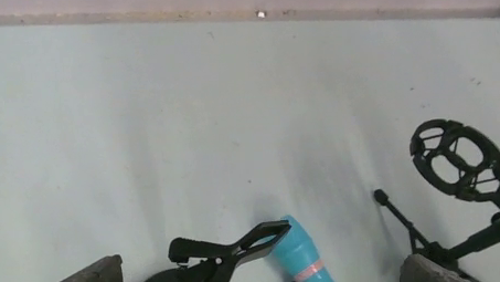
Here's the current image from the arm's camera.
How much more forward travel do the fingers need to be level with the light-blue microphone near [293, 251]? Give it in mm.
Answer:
216
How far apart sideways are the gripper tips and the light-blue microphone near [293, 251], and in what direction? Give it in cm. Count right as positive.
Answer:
3
